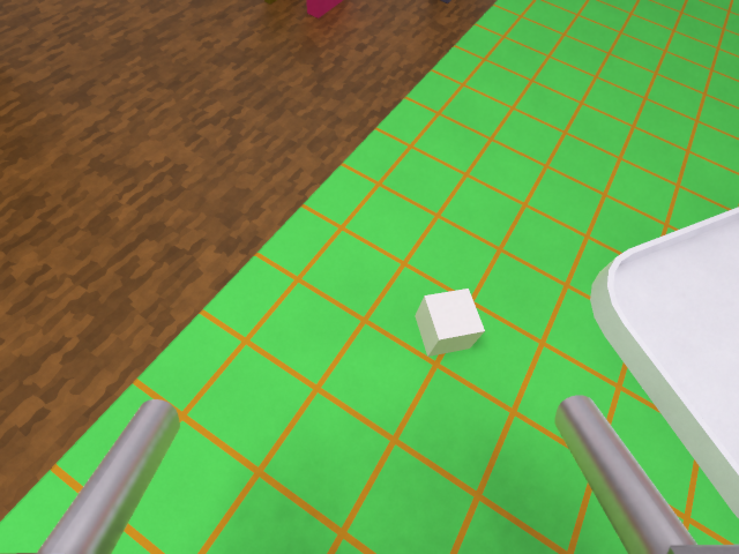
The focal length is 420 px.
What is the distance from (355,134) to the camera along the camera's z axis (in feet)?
4.842

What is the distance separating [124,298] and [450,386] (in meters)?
1.069

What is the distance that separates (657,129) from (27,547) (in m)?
0.556

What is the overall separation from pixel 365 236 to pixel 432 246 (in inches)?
1.96

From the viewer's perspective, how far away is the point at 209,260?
45.95 inches

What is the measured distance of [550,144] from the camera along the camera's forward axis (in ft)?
1.251

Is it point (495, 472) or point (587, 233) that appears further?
point (587, 233)

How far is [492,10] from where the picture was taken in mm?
487

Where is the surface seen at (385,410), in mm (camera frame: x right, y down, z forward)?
(9, 78, 248)

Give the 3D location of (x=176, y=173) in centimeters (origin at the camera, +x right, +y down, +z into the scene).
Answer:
(-59.6, -31.8, 130.6)

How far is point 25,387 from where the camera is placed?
3.134 ft

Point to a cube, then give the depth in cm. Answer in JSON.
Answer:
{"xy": [448, 322], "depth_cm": 24.9}

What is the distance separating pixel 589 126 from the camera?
1.314ft

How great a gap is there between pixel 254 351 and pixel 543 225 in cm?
23.5

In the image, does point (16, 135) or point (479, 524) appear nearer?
point (479, 524)

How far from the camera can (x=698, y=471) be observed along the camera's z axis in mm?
250

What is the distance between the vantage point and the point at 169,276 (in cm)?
113.0

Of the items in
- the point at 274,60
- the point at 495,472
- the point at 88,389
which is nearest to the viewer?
the point at 495,472
